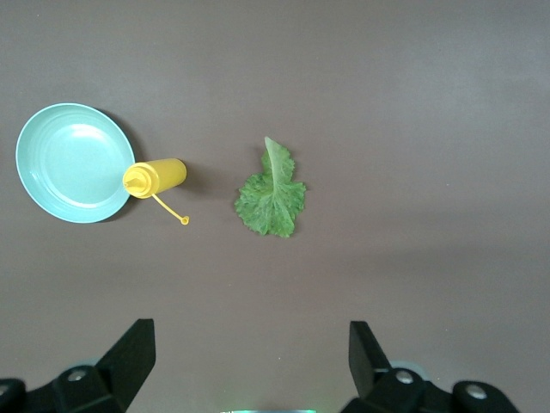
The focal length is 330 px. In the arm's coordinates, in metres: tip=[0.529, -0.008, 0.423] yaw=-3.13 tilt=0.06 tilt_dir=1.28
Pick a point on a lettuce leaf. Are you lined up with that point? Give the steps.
Lettuce leaf: pixel (268, 206)
Where the gripper would land: (272, 200)
Offset right in the picture ≈ -0.008 m
Offset up in the picture ≈ -0.010 m
Picture right, in the arm's axes = (cos(yaw), sin(yaw)) = (cos(-3.13), sin(-3.13)) = (-1.000, -0.012)
Picture up, in the arm's axes = (-sin(yaw), cos(yaw)) = (0.012, -1.000)
Move = offset right * picture right + offset up * picture up = -0.008 * (-1.000, -0.012) + (-0.010) * (0.012, -1.000) = (0.008, 0.010) m
Target = tip + move = (0.529, -0.008) + (0.008, 0.010) = (0.537, 0.002) m
Length of the move = sqrt(0.008^2 + 0.010^2) = 0.013 m
Lined up (within 0.02 m)? 0.013 < 0.02, so yes
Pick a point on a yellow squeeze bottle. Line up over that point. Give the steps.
Yellow squeeze bottle: pixel (146, 180)
Where the gripper would land: (272, 200)
Offset right in the picture ≈ -0.159 m
Offset up in the picture ≈ 0.049 m
Picture right, in the arm's axes = (cos(yaw), sin(yaw)) = (cos(-3.13), sin(-3.13)) = (-1.000, -0.012)
Picture up, in the arm's axes = (-sin(yaw), cos(yaw)) = (0.012, -1.000)
Move = offset right * picture right + offset up * picture up = -0.159 * (-1.000, -0.012) + 0.049 * (0.012, -1.000) = (0.160, -0.047) m
Target = tip + move = (0.529, -0.008) + (0.160, -0.047) = (0.689, -0.055) m
Length of the move = sqrt(0.160^2 + (-0.047)^2) = 0.167 m
Lined up before moving (within 0.02 m)? 0.167 >= 0.02, so no
